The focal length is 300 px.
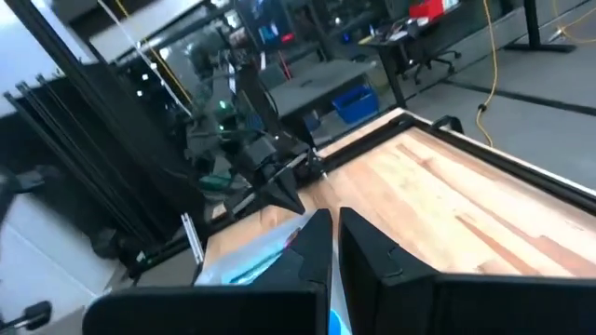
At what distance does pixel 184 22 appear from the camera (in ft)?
10.769

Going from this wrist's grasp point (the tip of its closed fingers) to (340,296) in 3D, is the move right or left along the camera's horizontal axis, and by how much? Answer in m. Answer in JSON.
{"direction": "right", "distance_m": 0.053}

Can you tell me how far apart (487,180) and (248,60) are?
60.7cm

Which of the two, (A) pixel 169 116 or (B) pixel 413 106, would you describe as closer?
(B) pixel 413 106

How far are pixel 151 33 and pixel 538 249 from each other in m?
3.698

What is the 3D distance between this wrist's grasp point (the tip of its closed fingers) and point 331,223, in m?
0.021

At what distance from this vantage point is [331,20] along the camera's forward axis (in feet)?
11.122

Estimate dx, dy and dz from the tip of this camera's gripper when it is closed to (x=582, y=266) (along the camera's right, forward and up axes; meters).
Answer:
(0.354, 0.284, -0.111)

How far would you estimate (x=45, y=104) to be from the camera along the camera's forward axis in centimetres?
225.6

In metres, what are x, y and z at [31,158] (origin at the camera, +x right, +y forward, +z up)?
(-2.161, 2.360, 0.074)

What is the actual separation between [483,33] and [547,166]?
9.757ft

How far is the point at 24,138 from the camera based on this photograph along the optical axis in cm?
230.5

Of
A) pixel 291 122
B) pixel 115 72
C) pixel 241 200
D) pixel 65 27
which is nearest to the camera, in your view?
pixel 241 200

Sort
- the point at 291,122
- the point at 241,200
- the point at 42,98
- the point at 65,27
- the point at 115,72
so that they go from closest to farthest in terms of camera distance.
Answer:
1. the point at 241,200
2. the point at 291,122
3. the point at 42,98
4. the point at 65,27
5. the point at 115,72

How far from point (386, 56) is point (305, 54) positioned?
1.269 m

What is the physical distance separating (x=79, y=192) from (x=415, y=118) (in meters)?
2.790

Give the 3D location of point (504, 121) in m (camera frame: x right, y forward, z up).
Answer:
(1.459, 2.188, 0.341)

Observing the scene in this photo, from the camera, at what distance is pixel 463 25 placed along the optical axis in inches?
149.30

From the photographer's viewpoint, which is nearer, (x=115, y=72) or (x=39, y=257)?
(x=39, y=257)

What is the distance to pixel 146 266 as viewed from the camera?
942 mm

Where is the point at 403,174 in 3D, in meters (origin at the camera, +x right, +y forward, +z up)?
(0.245, 0.745, -0.016)

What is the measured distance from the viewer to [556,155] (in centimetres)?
170.2

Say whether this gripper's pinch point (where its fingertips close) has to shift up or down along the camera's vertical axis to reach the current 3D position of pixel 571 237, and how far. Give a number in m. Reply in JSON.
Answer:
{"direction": "down", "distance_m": 0.082}

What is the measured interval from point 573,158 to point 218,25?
336.2cm

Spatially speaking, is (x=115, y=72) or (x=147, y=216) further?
(x=115, y=72)

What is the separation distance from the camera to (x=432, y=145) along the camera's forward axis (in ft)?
2.580

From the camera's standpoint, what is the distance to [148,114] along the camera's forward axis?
3428 millimetres
